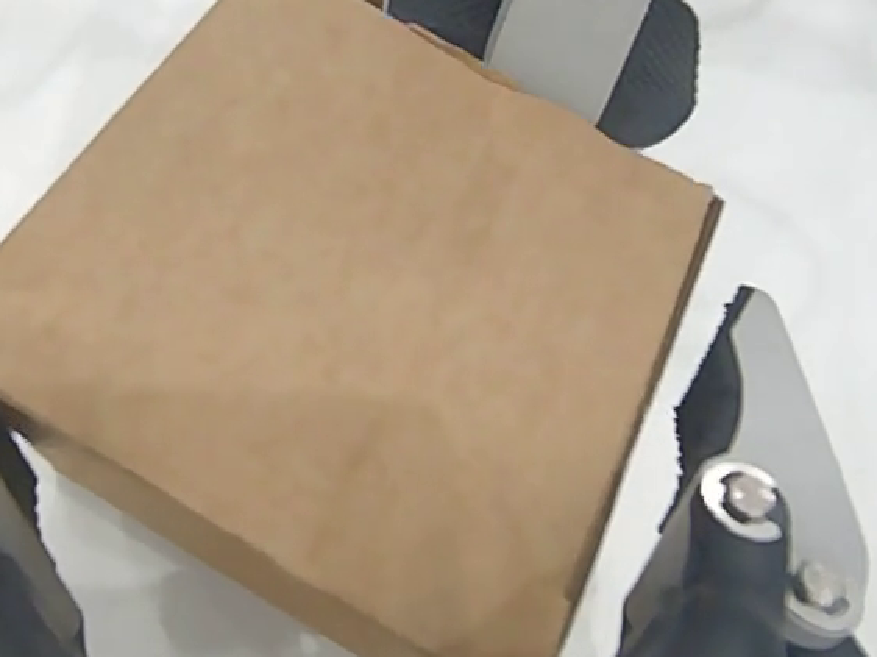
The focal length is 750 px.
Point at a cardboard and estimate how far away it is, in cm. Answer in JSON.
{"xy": [348, 309], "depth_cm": 9.7}
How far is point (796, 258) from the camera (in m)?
0.209
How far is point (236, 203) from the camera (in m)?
0.104
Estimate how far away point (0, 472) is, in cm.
9.1
